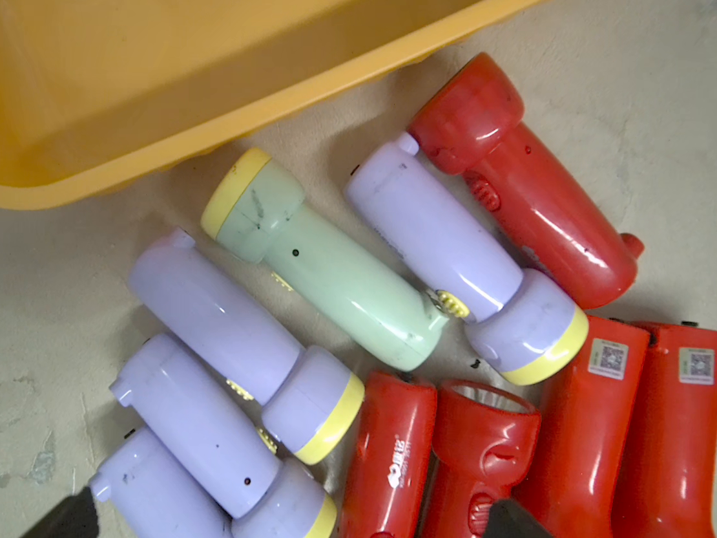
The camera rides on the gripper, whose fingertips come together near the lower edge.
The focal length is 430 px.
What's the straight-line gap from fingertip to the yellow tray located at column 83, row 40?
23.5 centimeters
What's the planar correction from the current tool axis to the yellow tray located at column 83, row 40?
Left by 10.9 centimeters; up by 9.0 centimeters
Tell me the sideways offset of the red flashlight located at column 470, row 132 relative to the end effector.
Right by 7.6 centimeters
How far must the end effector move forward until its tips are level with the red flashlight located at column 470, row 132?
13.3 centimeters
